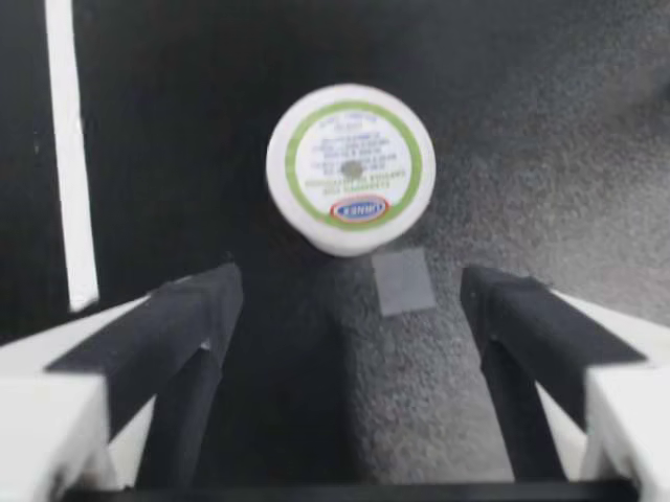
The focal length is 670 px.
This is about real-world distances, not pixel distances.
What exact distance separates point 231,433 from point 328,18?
152 millimetres

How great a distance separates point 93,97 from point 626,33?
7.80 inches

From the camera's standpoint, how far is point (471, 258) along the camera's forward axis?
0.230 m

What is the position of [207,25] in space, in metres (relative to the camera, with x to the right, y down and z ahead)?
(-0.054, -0.081, 0.243)

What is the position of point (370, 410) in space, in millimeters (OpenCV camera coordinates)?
(5, 53, 217)

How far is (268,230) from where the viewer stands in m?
0.228

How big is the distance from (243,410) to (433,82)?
0.439 ft

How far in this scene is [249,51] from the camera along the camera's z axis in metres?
0.242

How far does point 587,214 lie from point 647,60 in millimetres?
68

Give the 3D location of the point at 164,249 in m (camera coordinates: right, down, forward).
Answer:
(-0.064, 0.001, 0.224)

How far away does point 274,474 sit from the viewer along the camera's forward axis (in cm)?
21.0

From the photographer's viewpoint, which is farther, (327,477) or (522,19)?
(522,19)

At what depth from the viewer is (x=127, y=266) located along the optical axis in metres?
0.221

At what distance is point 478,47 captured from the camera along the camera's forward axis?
249 mm

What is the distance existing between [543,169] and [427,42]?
0.064m

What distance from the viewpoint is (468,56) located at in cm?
24.8

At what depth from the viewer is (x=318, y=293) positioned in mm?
224

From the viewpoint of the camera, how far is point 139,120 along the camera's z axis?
233mm

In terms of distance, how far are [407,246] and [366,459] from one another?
7.2 cm
